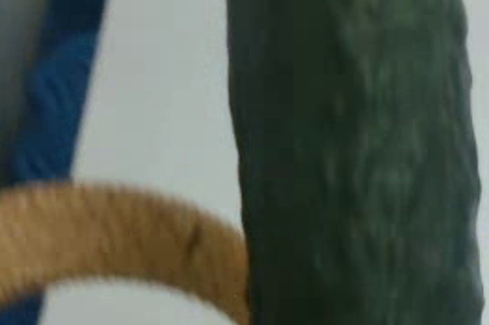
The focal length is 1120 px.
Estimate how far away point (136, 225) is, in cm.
25.0
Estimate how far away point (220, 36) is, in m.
0.427
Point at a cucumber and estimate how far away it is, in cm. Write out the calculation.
Location: (350, 80)
Opposite edges: (249, 298), (479, 279)
Apparent size = √((479 − 249)² + (298 − 279)²) = 231 px
Real size ≈ 2.9 cm
Depth = focal length × real size ÷ apparent size = 1120 × 2.9 ÷ 231 = 14.1 cm
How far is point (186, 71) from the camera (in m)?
0.424
